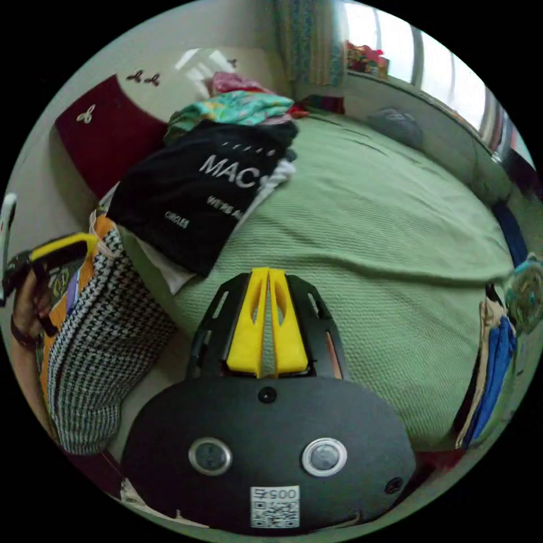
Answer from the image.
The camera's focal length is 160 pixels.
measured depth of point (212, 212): 0.26 m
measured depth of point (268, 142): 0.25 m
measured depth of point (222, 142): 0.26 m
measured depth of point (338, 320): 0.22 m
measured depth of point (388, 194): 0.35 m
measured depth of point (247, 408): 0.04 m
